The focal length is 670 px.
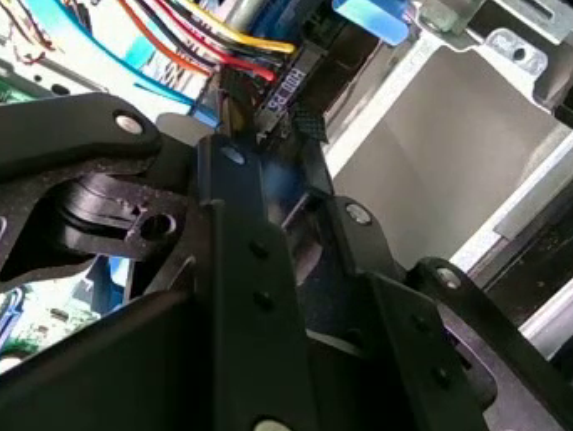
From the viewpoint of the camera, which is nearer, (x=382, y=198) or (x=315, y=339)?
(x=315, y=339)

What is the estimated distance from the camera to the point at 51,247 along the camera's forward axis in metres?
0.11

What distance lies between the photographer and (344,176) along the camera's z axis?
0.30 m

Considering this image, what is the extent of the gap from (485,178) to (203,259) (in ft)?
0.43

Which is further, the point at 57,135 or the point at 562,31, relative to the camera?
the point at 562,31

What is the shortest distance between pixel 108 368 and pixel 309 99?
0.10 meters

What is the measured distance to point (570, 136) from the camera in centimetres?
16.2

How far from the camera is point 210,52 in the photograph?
0.15 metres

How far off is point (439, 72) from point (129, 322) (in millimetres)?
206

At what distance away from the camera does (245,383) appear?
0.07 m

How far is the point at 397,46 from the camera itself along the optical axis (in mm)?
158

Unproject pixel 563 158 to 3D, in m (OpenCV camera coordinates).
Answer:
(0.066, -0.014, 0.165)

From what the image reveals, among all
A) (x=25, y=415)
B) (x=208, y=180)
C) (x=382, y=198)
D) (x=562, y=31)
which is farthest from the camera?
(x=382, y=198)

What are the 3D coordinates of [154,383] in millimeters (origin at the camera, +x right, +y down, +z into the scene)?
(-15, 19, 74)

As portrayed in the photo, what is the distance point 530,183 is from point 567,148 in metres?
0.01

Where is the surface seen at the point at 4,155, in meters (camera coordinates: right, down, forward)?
(-0.038, -0.008, 0.085)

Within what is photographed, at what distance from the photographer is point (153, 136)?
0.364 feet

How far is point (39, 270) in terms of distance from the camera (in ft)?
0.34

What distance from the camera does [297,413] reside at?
0.07 meters

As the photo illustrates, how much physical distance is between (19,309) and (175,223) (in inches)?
11.07

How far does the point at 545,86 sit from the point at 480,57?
79mm

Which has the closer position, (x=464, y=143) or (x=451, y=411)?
(x=451, y=411)

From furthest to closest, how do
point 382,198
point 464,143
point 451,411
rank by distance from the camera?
1. point 382,198
2. point 464,143
3. point 451,411
